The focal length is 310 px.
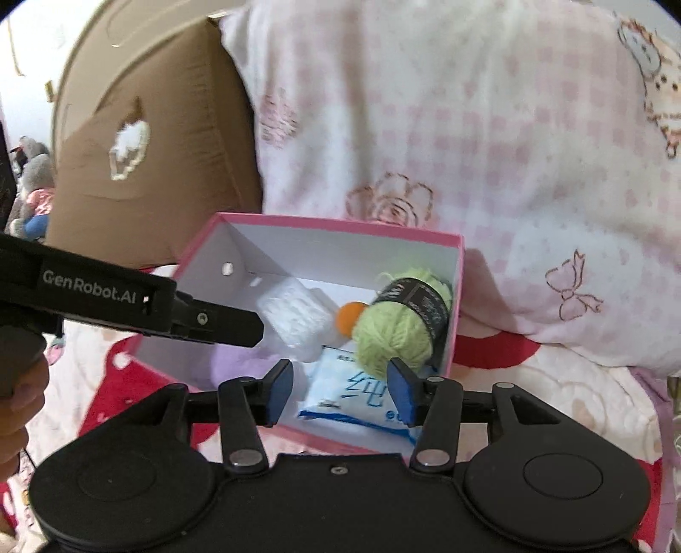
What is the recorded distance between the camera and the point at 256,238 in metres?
0.37

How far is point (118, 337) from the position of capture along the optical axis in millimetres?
403

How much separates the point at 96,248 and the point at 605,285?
0.76m

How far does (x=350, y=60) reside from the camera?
24.1 centimetres

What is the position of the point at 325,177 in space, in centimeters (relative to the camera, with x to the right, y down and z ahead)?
(-1.4, -12.8, 32.9)

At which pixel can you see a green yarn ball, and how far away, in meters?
(394, 332), 0.255 meters

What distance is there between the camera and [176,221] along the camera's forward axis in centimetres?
41.1

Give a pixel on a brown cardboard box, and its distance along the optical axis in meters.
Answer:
[149,149], 0.362 meters

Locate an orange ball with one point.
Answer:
[351, 317]

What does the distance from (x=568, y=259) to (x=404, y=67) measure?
0.766ft

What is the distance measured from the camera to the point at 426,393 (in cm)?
9.7

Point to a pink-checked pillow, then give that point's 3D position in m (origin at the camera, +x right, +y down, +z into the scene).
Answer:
(468,128), at (0.117, -0.150, 0.240)

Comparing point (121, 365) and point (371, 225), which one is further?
point (121, 365)

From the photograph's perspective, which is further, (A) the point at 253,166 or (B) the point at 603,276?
(A) the point at 253,166

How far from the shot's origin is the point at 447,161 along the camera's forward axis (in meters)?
0.27

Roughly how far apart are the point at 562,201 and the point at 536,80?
0.11 meters

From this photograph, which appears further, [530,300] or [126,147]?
[126,147]

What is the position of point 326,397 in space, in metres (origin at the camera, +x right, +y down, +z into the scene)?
(-0.011, 0.097, 0.291)

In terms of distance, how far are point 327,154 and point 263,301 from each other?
7.22 inches

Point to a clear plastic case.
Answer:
(294,317)

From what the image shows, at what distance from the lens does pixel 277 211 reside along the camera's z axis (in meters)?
0.39

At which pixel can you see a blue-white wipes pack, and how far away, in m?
(362, 396), 0.282 m

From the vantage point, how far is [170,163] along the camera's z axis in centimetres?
36.5
